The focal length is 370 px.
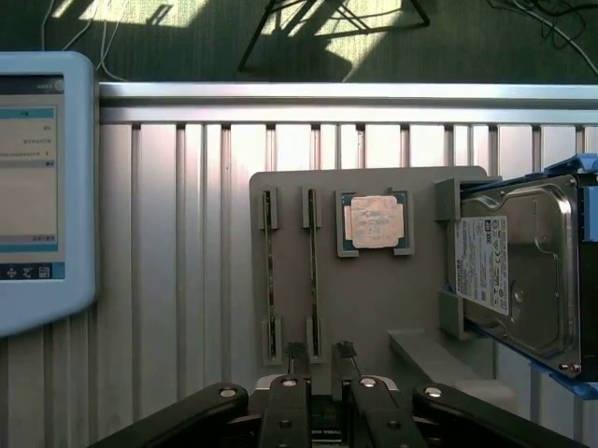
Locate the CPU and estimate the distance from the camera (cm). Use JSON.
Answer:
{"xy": [376, 224], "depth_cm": 30.5}

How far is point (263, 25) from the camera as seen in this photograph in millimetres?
1059

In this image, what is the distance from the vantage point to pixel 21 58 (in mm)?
288

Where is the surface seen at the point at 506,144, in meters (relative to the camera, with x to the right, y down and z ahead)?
(0.188, -0.076, 0.328)

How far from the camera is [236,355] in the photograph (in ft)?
1.062

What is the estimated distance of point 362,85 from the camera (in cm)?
32.7

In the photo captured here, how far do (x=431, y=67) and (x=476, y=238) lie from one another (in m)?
1.075

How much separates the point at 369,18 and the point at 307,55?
23.2 cm

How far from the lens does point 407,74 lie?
3.792 ft

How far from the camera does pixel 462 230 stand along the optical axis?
0.281 metres

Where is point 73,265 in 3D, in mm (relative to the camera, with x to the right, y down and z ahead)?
(-177, 29, 288)

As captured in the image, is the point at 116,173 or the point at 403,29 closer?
the point at 116,173

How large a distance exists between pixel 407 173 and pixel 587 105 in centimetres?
17.9

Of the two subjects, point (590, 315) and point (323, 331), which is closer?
point (590, 315)

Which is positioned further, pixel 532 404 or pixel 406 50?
pixel 406 50

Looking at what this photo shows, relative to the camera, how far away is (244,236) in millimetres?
324

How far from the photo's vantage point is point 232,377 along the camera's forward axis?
323 mm

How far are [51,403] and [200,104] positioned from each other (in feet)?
0.979
